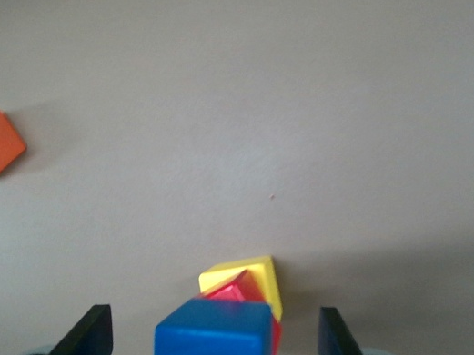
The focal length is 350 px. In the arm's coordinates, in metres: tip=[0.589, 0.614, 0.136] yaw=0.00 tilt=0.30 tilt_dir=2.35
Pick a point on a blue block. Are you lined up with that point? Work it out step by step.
Blue block: at (213, 343)
Going straight down, the gripper lands at: (219, 316)
Gap right in the image ≈ 0.002 m
Gap up in the image ≈ -0.007 m
Image right, in the arm's axes = (cos(yaw), sin(yaw)) = (cos(0.00), sin(0.00)) = (1.000, 0.000)
Image up, in the arm's axes = (-sin(yaw), cos(yaw)) = (0.000, 1.000)
Move = gap right × image right + gap up × image up = 0.002 × (1.000, 0.000) + (-0.007) × (0.000, 1.000) = (0.002, -0.007) m
New position = tip + move = (0.589, 0.614) + (0.002, -0.007) = (0.591, 0.607) m
Length of the move = √(0.002² + (-0.007)²) = 0.007 m
Lined up (within 0.02 m)? 0.007 < 0.02, so yes
